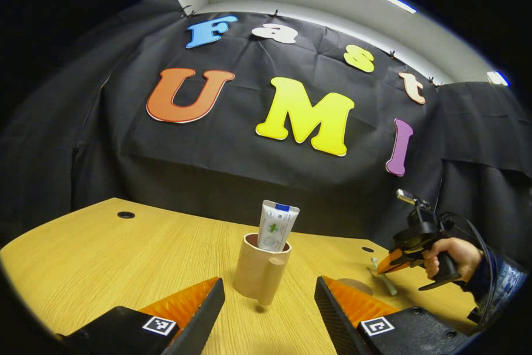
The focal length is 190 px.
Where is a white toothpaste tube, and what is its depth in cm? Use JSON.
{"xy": [279, 214], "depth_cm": 23.7}
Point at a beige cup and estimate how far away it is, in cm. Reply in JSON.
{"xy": [261, 263], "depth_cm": 24.4}
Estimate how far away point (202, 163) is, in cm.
55.3
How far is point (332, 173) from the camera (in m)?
0.652
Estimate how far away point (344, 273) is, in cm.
39.2
